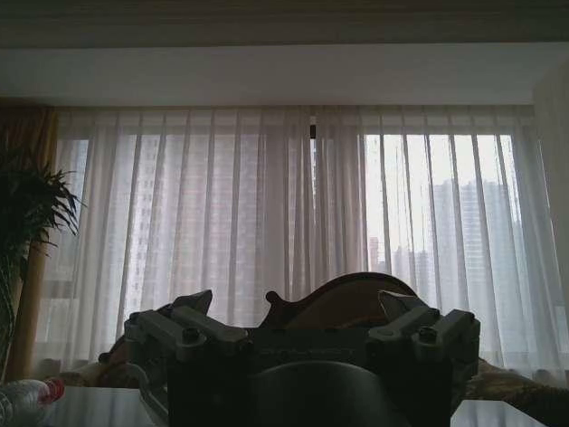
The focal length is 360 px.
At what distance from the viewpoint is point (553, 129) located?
6.633ft

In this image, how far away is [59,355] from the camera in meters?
2.404

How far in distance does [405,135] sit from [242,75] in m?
1.313

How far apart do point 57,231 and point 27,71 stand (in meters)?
1.101

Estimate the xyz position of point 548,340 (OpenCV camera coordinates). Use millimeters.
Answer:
(1755, 845, 2349)

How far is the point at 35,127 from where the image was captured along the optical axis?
8.486 ft

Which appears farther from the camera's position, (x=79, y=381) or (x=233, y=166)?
(x=233, y=166)

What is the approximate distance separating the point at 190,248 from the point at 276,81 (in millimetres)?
1277

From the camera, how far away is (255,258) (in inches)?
98.25

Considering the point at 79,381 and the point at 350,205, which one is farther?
the point at 350,205

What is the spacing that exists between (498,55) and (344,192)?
4.003 feet

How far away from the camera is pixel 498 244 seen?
249.0cm

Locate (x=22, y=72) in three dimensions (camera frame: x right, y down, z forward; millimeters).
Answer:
(-1599, -859, 2122)

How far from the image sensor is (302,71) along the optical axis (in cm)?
210.8

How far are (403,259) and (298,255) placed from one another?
0.743 meters

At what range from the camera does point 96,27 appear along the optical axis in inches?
74.13

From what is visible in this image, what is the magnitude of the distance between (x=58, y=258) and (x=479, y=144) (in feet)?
10.600

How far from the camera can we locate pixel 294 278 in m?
2.466

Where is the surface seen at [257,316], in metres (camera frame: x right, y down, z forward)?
(-0.184, 0.700, 2.400)

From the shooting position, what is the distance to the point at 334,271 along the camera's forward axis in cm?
247.7

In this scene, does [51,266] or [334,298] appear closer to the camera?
[334,298]
